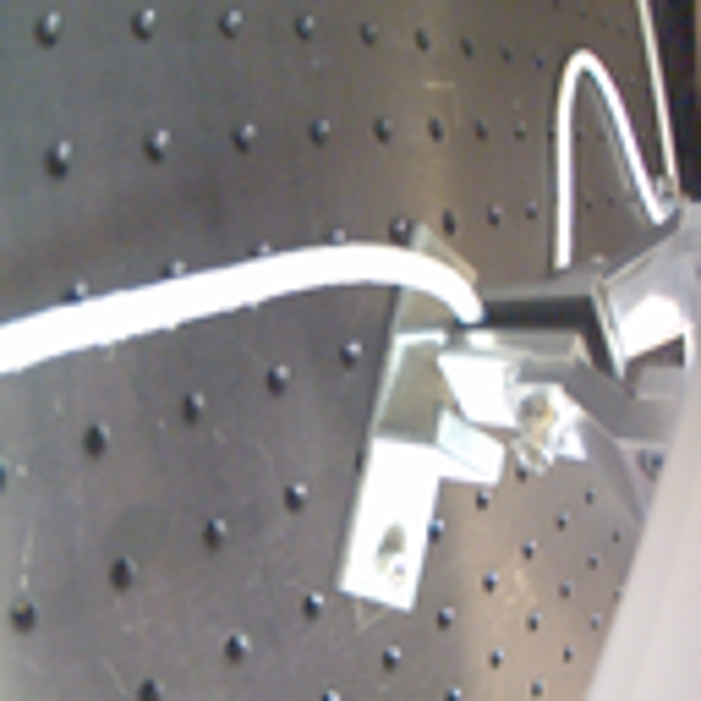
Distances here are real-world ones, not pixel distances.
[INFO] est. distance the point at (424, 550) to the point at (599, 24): 0.230 meters
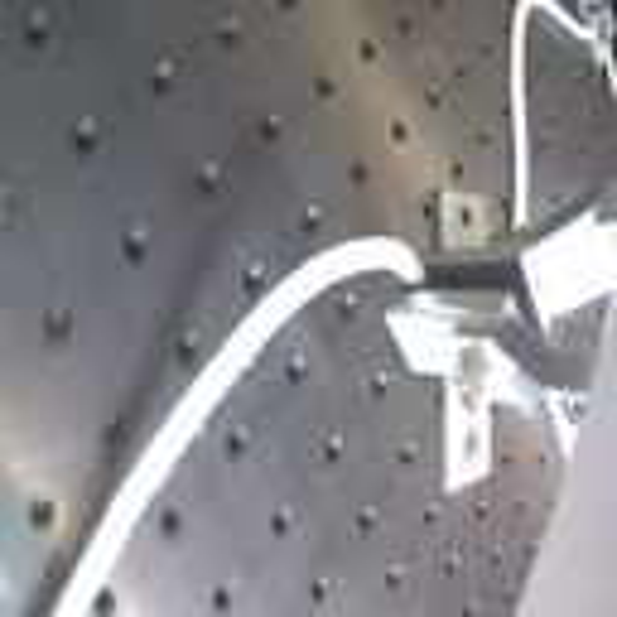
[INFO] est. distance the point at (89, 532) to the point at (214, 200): 0.074 meters
